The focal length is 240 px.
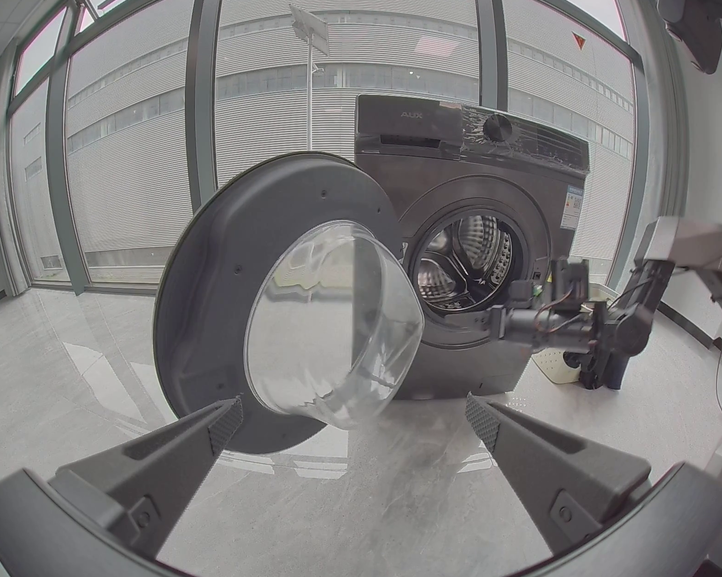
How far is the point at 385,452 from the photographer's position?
581mm

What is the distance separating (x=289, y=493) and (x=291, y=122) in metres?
1.43

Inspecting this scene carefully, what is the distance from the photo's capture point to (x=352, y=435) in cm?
62.9

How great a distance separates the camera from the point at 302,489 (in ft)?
1.56

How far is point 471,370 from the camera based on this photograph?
0.68 meters

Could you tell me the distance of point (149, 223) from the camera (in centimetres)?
114.9

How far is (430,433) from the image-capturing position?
2.098 feet

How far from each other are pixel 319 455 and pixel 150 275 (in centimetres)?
161.7

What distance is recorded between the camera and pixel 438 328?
599 millimetres

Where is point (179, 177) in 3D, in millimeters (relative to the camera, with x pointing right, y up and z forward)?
(-1009, 620, 1052)

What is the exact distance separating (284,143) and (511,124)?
102.8cm

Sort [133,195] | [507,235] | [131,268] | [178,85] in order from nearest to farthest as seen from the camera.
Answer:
[507,235]
[178,85]
[133,195]
[131,268]

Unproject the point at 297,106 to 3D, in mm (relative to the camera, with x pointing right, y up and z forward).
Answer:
(-301, 888, 961)

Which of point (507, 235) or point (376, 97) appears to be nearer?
point (376, 97)

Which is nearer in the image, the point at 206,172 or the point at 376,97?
the point at 376,97

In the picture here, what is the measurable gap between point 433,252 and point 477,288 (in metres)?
0.19

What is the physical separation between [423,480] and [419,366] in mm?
311

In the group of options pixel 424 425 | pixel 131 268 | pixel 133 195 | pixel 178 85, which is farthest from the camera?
pixel 131 268

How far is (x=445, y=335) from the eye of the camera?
60.4 cm

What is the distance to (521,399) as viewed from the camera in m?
0.73

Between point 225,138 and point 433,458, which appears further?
point 225,138

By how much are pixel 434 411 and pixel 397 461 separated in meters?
0.21

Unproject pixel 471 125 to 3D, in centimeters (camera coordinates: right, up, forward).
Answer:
(22.5, 32.5, 39.8)
